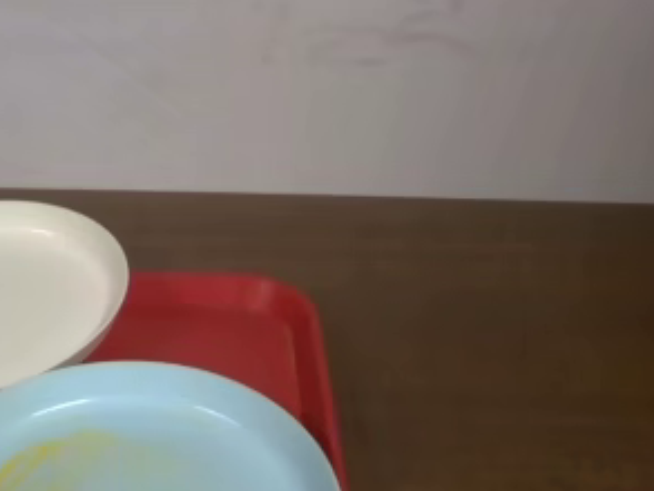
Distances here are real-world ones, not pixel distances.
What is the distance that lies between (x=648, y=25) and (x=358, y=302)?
323 mm

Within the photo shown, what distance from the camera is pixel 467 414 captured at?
1.289ft

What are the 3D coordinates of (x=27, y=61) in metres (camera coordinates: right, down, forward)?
(-0.241, -0.150, 0.557)

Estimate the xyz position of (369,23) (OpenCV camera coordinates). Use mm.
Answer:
(30, -171, 581)

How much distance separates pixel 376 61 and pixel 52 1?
0.258m

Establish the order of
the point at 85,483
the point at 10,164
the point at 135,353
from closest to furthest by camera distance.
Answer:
the point at 85,483 → the point at 135,353 → the point at 10,164

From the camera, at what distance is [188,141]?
1.987 ft

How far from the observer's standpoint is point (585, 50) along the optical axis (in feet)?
2.007

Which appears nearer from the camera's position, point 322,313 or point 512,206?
point 322,313

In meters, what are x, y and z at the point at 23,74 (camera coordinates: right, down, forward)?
(-0.247, -0.141, 0.562)

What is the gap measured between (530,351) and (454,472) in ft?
0.401

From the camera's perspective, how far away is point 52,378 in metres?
0.339

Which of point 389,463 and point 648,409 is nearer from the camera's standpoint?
point 389,463

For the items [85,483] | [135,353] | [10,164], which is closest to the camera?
[85,483]

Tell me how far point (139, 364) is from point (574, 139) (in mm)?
437

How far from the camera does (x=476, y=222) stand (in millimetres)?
618

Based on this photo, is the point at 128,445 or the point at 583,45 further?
the point at 583,45

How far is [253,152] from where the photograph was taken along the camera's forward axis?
0.617 meters

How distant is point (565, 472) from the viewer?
36.4 centimetres

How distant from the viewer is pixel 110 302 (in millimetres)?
413

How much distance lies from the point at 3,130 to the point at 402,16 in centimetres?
33.7

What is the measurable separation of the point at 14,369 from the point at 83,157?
276 millimetres

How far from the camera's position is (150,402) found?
0.347 meters
